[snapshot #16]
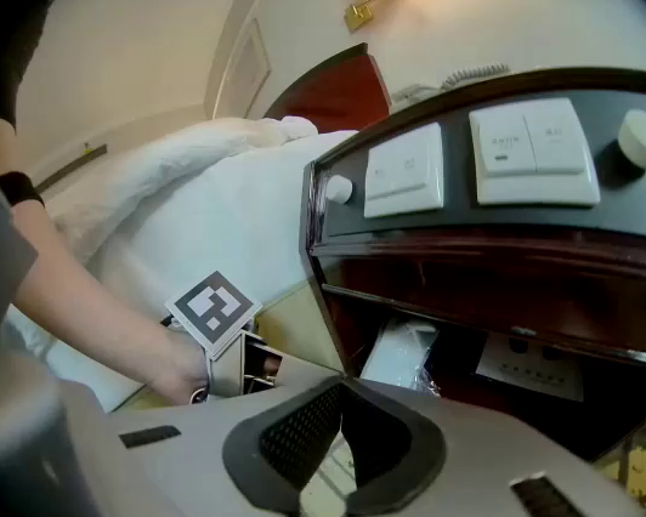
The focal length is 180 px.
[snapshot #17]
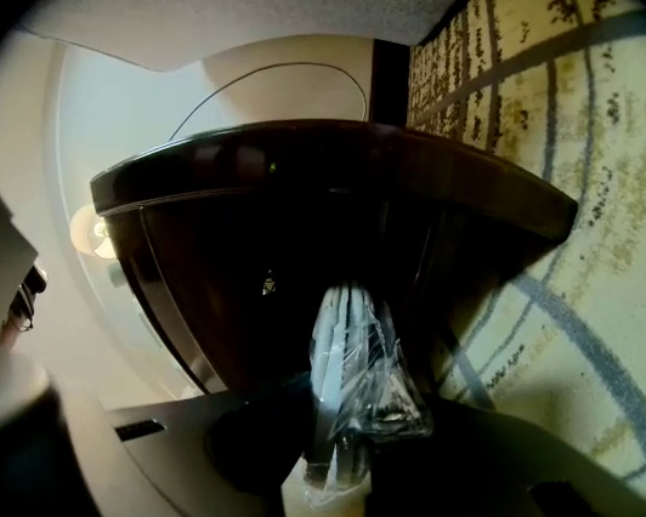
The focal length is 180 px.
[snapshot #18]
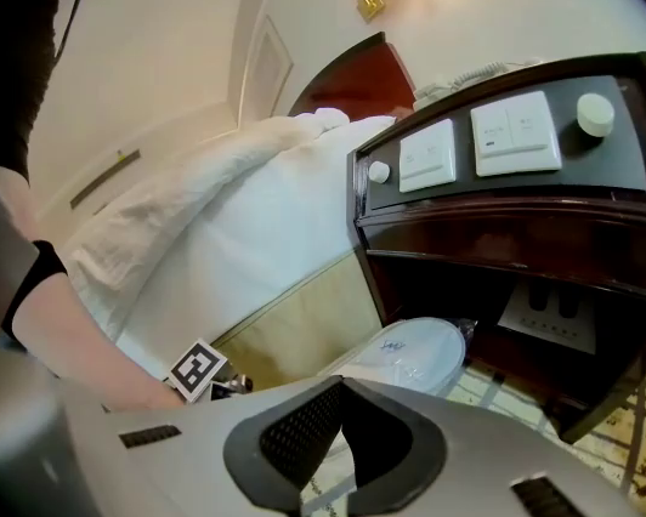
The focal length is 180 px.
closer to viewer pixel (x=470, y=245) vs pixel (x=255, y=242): pixel (x=470, y=245)
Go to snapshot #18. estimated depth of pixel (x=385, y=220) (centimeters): 29
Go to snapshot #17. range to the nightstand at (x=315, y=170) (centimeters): 10
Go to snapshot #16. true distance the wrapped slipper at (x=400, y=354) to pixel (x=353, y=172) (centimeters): 29
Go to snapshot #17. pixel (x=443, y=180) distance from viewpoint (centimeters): 9
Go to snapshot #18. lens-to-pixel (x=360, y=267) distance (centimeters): 45
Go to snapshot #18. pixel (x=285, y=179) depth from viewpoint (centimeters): 37
